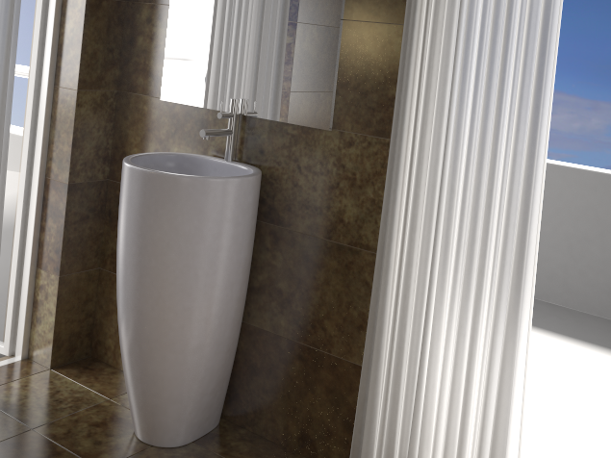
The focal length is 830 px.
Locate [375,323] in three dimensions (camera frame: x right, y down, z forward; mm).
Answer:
(211, 275, 2649)

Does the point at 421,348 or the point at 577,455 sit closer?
the point at 421,348

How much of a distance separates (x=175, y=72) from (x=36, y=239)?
86 cm

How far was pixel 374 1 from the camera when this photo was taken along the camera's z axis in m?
2.54

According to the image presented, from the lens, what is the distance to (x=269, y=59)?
279 cm

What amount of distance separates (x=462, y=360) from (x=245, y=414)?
0.89 m

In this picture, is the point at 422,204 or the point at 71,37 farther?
the point at 71,37

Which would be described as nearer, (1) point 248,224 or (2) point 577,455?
(1) point 248,224

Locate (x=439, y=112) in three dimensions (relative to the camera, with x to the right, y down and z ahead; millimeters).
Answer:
(390, -339, 2425)

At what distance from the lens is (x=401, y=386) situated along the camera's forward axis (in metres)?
2.63

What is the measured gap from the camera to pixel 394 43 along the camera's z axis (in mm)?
2527

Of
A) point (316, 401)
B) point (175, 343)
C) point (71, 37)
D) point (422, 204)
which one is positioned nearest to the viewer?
point (422, 204)

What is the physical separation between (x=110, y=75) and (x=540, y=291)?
2.99m

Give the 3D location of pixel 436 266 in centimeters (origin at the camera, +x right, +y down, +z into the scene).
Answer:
(38, 10, 252)

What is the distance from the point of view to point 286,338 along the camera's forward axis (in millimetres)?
2912

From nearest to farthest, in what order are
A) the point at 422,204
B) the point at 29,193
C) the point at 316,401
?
1. the point at 422,204
2. the point at 316,401
3. the point at 29,193

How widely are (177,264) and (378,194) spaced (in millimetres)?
654

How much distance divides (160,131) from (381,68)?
98 centimetres

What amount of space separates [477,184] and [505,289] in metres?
0.30

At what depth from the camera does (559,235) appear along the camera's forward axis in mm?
4962

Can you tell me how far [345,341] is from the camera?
2775 millimetres

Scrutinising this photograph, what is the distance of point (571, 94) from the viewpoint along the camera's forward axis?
1648 centimetres

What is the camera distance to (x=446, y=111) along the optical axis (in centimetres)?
245
